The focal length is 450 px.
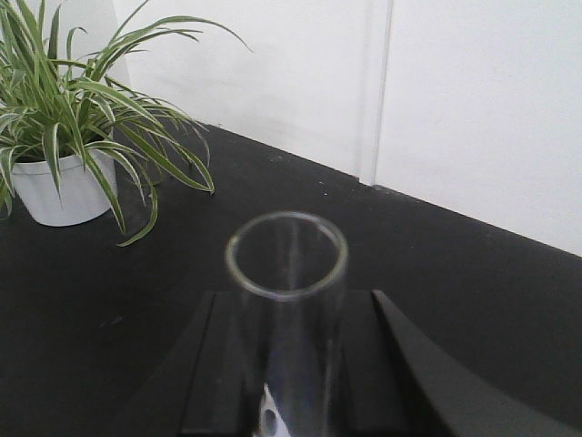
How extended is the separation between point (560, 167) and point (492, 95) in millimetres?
137

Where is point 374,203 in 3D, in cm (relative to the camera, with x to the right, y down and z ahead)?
(14.5, 0.0, 78.9)

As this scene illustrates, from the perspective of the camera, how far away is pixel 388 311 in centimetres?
10.5

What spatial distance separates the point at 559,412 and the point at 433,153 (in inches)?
16.08

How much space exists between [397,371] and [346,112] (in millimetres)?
756

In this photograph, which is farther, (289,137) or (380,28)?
(289,137)

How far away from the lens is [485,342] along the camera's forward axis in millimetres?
542

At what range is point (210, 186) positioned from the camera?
2.703ft

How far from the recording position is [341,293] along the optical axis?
0.301 ft

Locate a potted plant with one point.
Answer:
[64,137]

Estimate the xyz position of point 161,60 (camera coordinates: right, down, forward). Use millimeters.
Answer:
(-312, -344, 1085)

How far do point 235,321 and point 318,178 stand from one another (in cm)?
77.1

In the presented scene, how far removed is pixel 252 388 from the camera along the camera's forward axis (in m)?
0.093

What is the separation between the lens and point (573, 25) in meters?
0.547

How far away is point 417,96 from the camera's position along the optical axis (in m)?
0.714

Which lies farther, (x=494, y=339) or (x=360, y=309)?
(x=494, y=339)

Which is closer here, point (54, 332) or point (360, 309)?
point (360, 309)

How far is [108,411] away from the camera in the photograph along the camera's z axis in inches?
18.67
